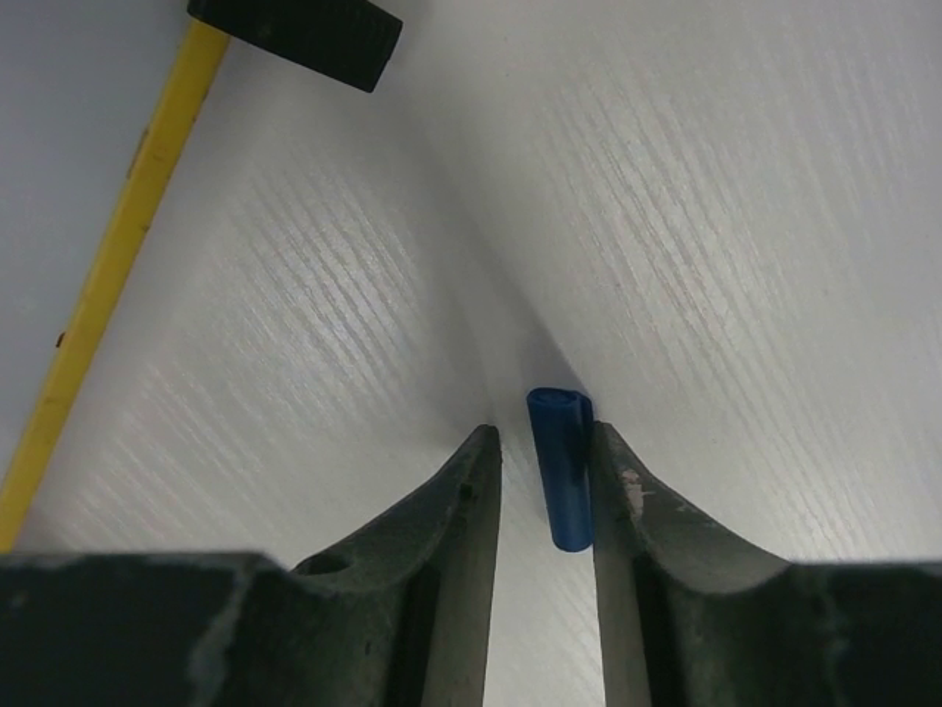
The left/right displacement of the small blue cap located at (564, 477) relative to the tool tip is 0.2 inches to the right.
